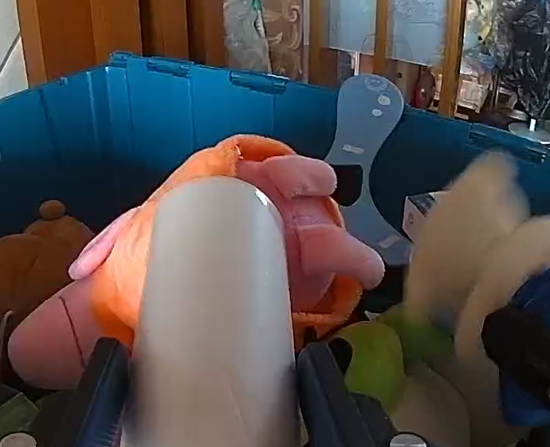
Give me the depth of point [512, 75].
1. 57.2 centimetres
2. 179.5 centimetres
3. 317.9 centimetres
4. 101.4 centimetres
3. 317.9 centimetres
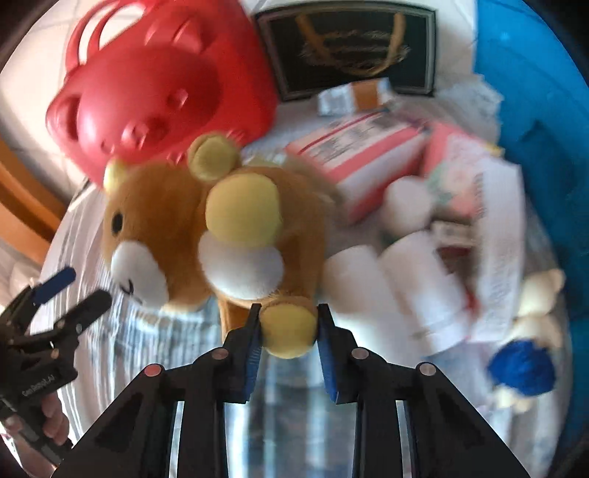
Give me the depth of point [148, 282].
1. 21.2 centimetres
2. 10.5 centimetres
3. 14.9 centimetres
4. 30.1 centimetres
2. 10.5 centimetres
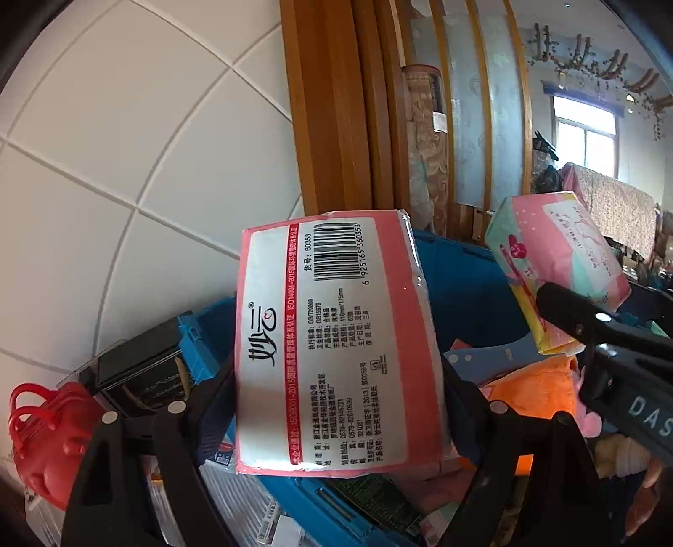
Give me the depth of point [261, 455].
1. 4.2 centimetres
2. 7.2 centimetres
2. 7.2 centimetres
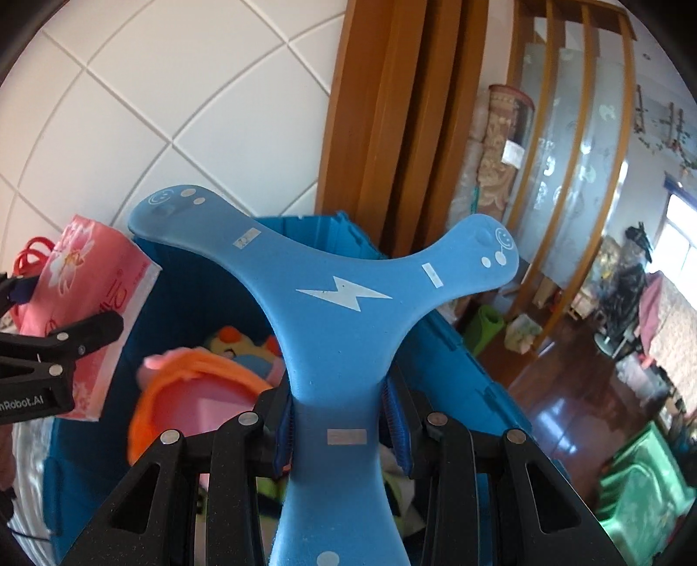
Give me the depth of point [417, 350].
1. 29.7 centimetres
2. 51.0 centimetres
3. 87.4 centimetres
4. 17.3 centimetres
1. 29.7 centimetres
